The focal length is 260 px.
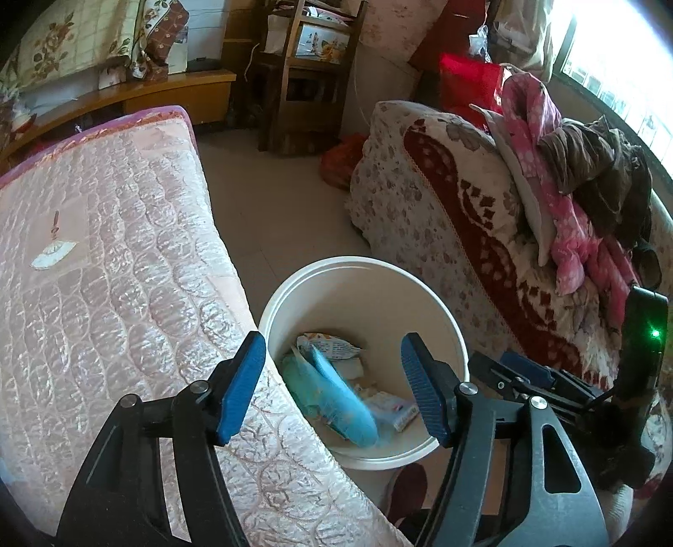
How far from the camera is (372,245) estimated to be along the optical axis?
0.855 metres

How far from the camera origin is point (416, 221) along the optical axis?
2.108ft

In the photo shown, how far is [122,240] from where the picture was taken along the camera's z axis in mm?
178

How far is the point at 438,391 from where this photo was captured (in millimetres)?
74

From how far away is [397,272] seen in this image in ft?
1.170

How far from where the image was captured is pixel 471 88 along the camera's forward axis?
1.815 ft

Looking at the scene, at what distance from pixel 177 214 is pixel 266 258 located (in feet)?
1.889

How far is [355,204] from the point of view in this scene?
87.8cm

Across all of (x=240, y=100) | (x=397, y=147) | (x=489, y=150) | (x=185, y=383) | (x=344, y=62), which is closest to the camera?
(x=185, y=383)

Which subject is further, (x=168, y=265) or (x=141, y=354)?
(x=168, y=265)

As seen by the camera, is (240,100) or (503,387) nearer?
(503,387)

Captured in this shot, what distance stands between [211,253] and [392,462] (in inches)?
10.11

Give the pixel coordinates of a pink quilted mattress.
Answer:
(105, 274)

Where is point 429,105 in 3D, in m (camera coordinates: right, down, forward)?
(0.508, -0.898, 1.094)

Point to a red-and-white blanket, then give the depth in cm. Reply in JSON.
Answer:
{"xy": [442, 202], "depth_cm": 53.1}

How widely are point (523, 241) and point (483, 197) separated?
0.449ft

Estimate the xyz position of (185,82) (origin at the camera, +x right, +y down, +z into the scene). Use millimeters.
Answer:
(-665, -866, 780)

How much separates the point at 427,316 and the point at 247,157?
1.149 meters

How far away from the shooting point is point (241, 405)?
0.265 feet

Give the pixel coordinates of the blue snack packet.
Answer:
(336, 393)

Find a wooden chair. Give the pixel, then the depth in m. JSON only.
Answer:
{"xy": [303, 84], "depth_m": 1.056}

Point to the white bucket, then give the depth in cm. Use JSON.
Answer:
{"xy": [361, 262], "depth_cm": 34.9}
